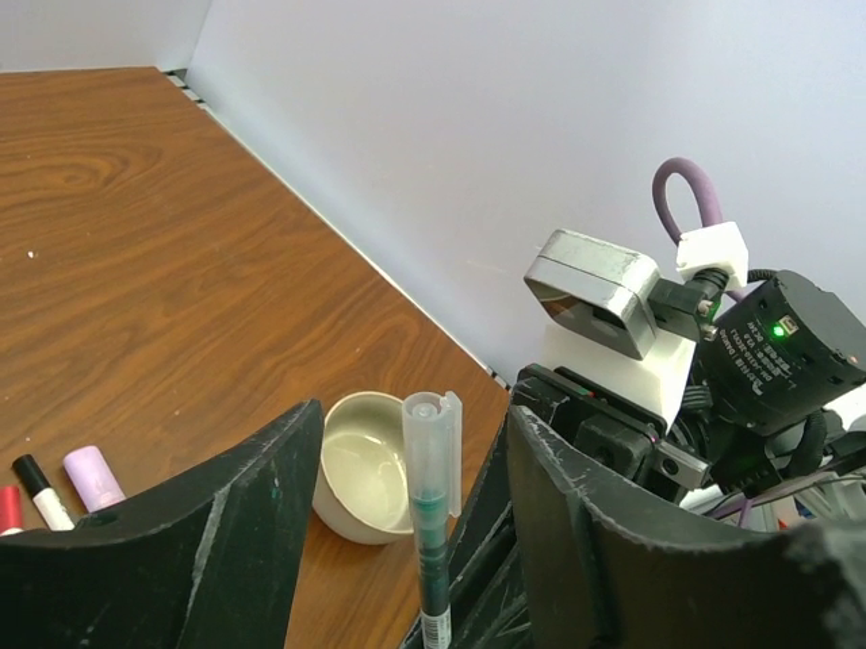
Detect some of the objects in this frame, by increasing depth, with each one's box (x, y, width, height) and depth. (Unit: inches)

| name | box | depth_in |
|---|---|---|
| pink marker | [64, 446, 62, 66] | 14.9 |
| white bowl | [313, 392, 100, 153] | 20.6 |

